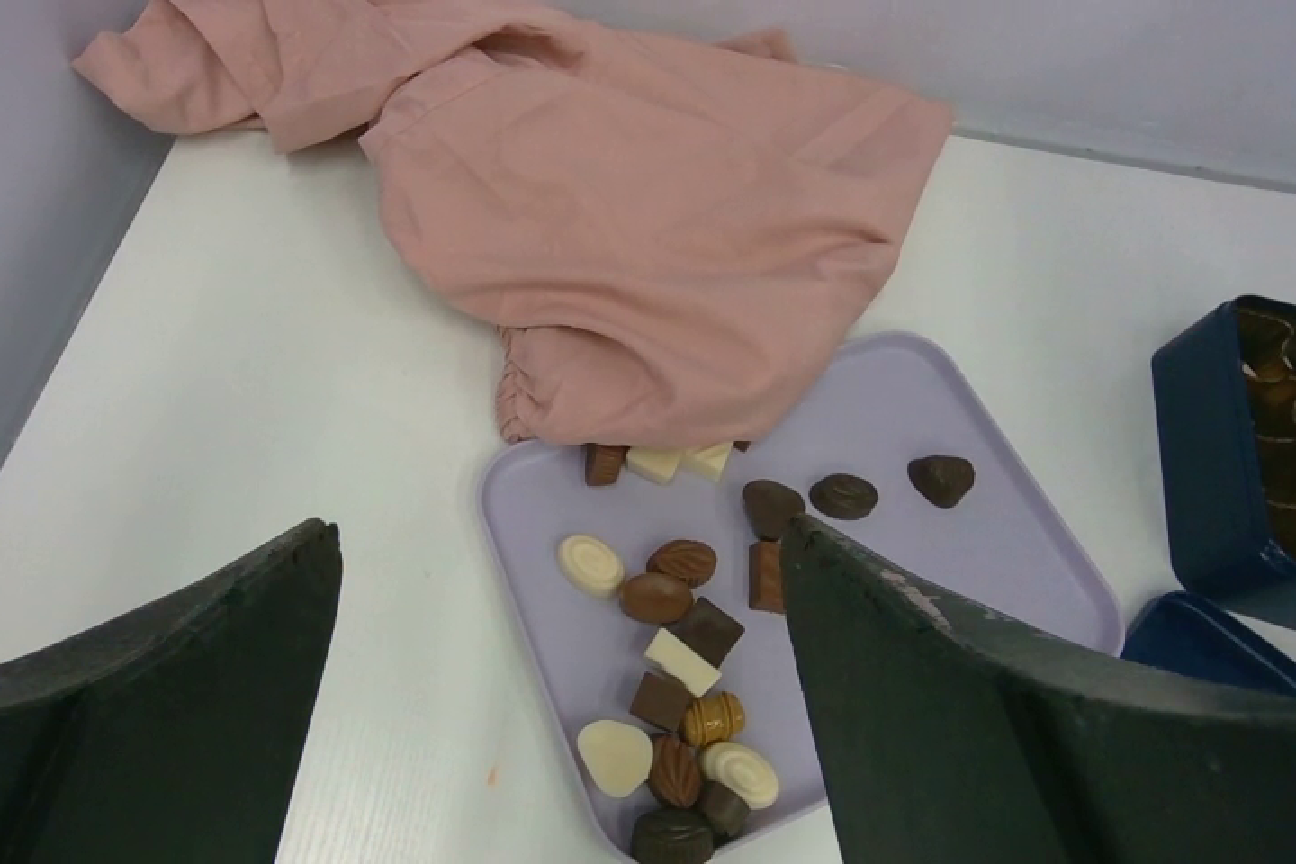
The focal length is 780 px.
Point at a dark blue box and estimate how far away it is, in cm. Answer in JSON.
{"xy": [1232, 566], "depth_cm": 40.6}
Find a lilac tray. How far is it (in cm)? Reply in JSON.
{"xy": [888, 413], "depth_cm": 46.8}
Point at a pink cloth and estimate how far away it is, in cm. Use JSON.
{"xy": [654, 188], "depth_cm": 46.7}
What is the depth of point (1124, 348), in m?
0.512
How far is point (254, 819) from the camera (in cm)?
10.7
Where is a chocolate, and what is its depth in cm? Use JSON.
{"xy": [940, 476], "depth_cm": 43.5}
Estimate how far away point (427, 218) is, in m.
0.430
